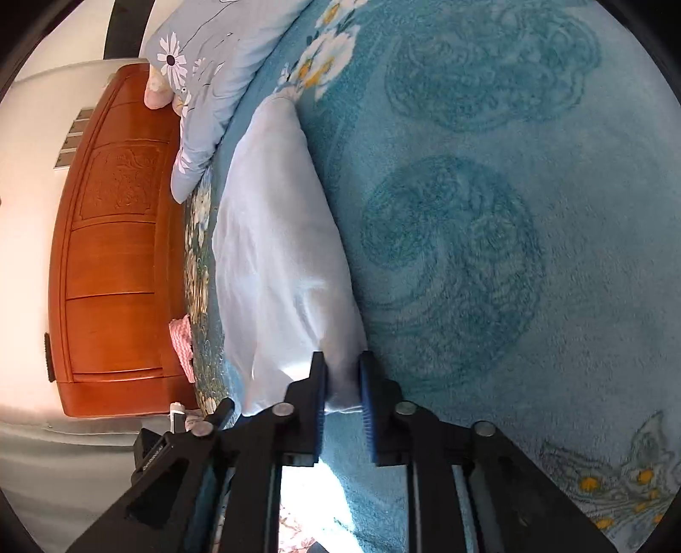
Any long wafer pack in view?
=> No.
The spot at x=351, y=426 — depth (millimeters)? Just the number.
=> 144
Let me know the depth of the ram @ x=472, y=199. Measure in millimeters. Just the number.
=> No ram in this image.
